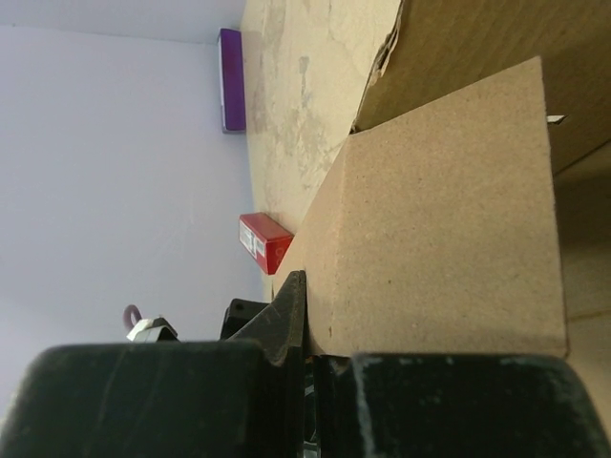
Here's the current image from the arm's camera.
Query: Check if the point at (x=321, y=41) is closer to camera than the point at (x=518, y=228).
Result: no
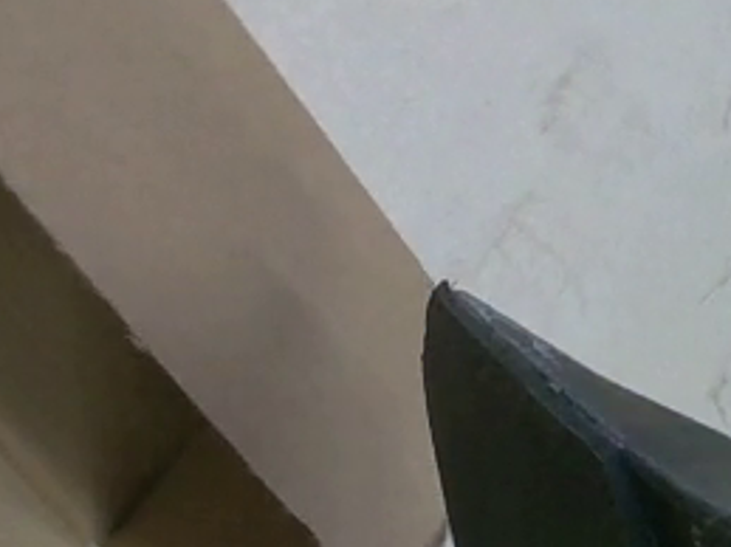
Query: Check if the point at (x=306, y=18) is closer to camera than the point at (x=627, y=480).
Result: no
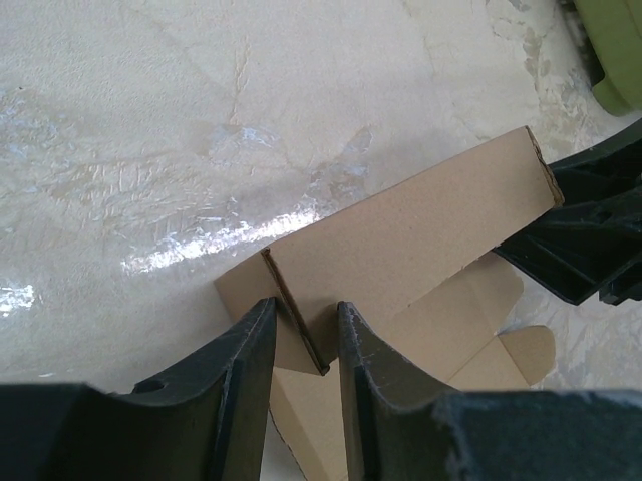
Query: Check if the point at (x=268, y=321) is closer to camera than the point at (x=483, y=178).
Result: yes
